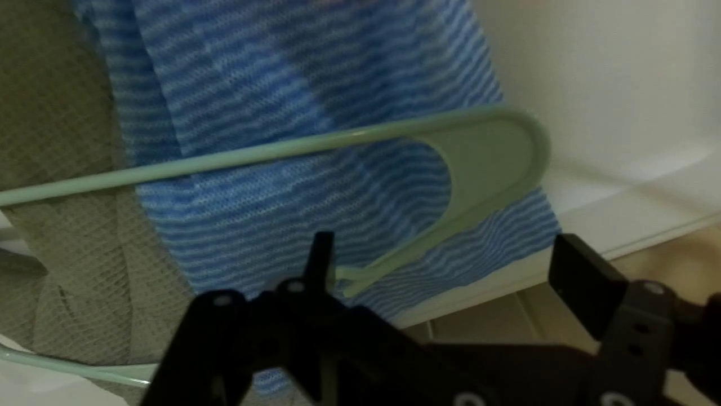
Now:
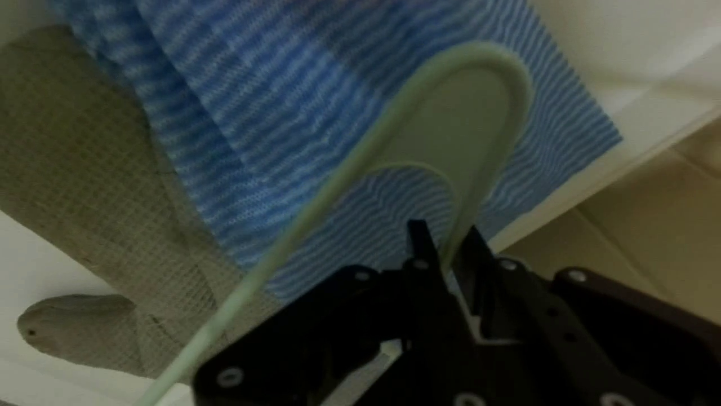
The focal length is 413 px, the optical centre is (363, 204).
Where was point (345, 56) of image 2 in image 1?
[319, 87]
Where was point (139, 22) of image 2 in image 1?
[126, 3]
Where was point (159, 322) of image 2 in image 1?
[65, 296]
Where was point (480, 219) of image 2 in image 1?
[416, 280]
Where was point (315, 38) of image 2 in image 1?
[293, 63]
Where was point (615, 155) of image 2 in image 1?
hidden
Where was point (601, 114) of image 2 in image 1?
[549, 210]
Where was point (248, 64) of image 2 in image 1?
[218, 68]
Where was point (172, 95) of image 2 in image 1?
[140, 74]
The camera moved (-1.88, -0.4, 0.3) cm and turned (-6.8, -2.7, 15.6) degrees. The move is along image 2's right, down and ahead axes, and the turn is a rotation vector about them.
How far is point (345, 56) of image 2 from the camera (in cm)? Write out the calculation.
Same point in image 1: (319, 87)
Lens distortion: small
With the camera's turn undone = (319, 87) rotated by (6.8, 2.7, -15.6) degrees = (299, 48)
Disparity in x = 299 - 345 = -46 px
Pixels from centre = 299 - 363 = -64 px
Depth = (focal length * move right - pixels from centre * move ahead) / disparity = (413 * (-1.88) - (-64) * 0.3) / (-46) = (-776.44 - (-19.2)) / (-46) = -757.24 / (-46) = 16.5 cm
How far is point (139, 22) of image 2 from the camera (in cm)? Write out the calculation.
Same point in image 1: (126, 3)
Lens distortion: small
With the camera's turn undone = (126, 3) rotated by (6.8, 2.7, -15.6) degrees = (86, 19)
Disparity in x = 86 - 139 = -53 px
Pixels from centre = 86 - 363 = -277 px
Depth = (focal length * move right - pixels from centre * move ahead) / disparity = (413 * (-1.88) - (-277) * 0.3) / (-53) = (-776.44 - (-83.1)) / (-53) = -693.34 / (-53) = 13.1 cm
